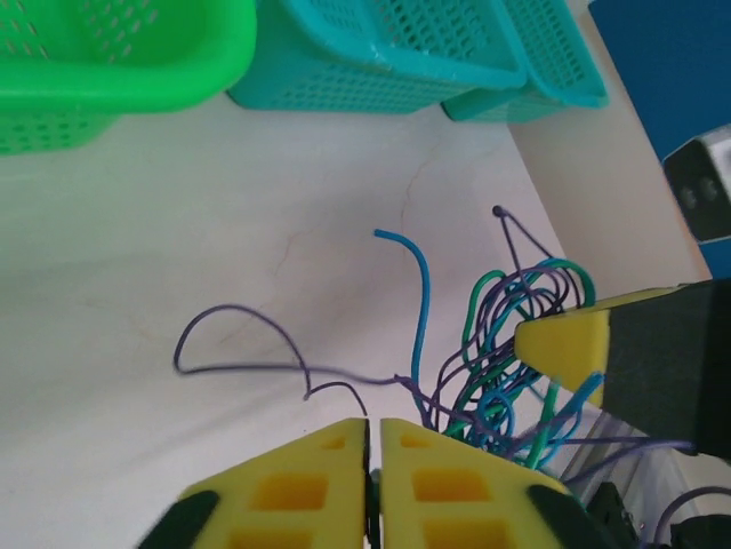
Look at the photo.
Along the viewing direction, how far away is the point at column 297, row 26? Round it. 8 in
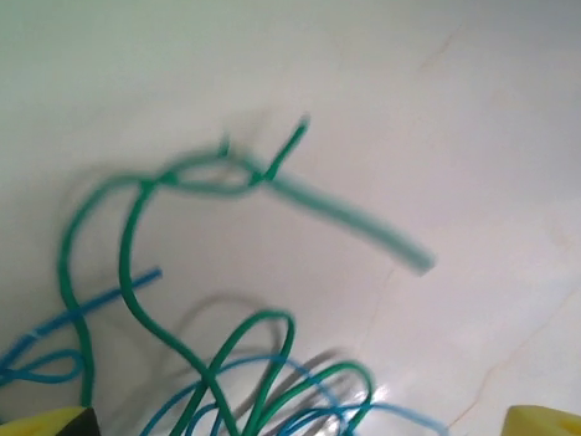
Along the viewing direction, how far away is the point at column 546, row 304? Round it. 9 in
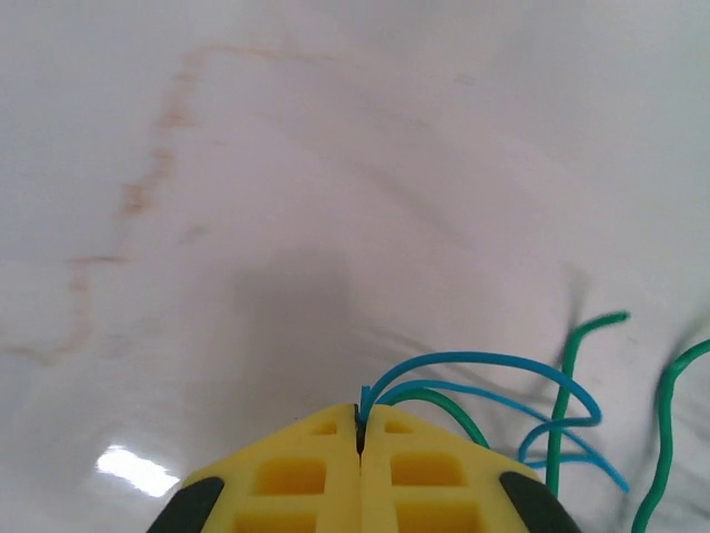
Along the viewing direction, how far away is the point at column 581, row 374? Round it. 5 in
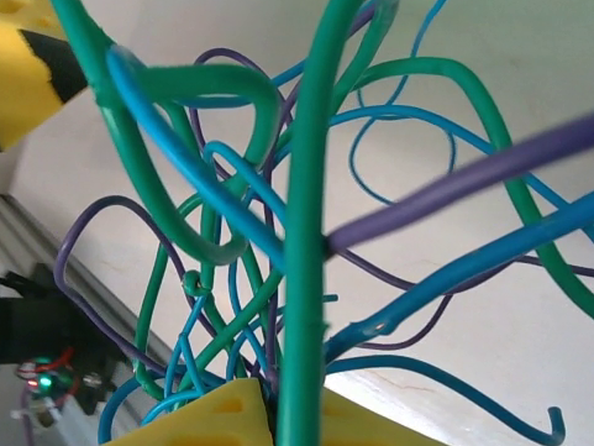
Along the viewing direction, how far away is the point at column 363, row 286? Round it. 11 in
